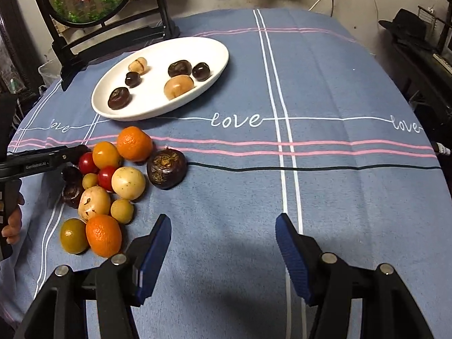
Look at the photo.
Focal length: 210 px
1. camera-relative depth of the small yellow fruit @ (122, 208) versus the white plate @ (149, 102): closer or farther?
closer
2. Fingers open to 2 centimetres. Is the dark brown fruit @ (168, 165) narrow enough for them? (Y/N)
N
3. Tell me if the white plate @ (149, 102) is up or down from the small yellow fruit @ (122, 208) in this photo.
up
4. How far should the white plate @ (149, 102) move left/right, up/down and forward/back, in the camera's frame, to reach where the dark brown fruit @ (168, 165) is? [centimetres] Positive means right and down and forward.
(6.1, 10.0, -9.4)
